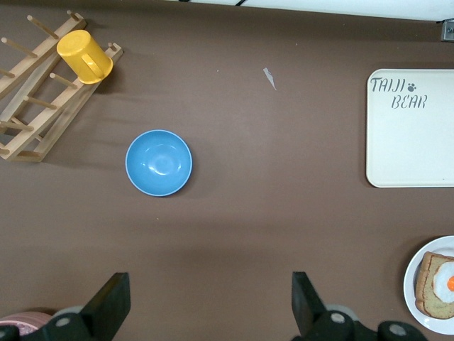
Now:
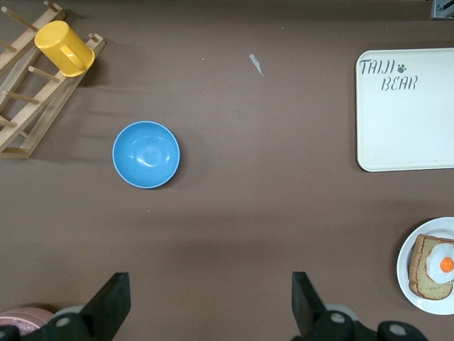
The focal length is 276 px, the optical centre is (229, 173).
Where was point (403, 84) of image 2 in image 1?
[413, 102]
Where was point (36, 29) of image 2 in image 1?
[57, 37]
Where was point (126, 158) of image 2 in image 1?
[138, 166]
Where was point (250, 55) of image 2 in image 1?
[264, 69]
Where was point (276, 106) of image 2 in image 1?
[287, 120]
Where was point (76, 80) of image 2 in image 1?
[92, 87]
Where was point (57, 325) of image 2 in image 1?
on the gripper
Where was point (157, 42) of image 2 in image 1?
[173, 53]
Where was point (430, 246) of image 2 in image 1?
[437, 264]
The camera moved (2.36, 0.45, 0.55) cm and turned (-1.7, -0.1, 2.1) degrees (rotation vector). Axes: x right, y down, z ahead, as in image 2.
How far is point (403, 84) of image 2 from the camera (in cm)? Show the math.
Match in image 1: (413, 102)
Lens distortion: small
Corrected for the turn = (413, 102) rotated by (1.7, 0.1, -2.1) degrees = (412, 86)
Parallax in x = 412 - 403 = 9 px, too small to triangulate
Depth: about 60.5 cm
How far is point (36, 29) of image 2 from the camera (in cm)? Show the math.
Match in image 1: (57, 37)
Lens distortion: small
Corrected for the turn = (57, 37) rotated by (1.7, 0.1, -2.1) degrees = (50, 33)
Parallax in x = 50 - 36 = 14 px
Pixels from centre = 50 - 229 = -179 px
Depth = (focal length * move right - pixels from centre * move ahead) / parallax = (276 * 2.36 - (-179) * 0.55) / 14 = (651.36 - (-98.45)) / 14 = 749.81 / 14 = 53.6 cm
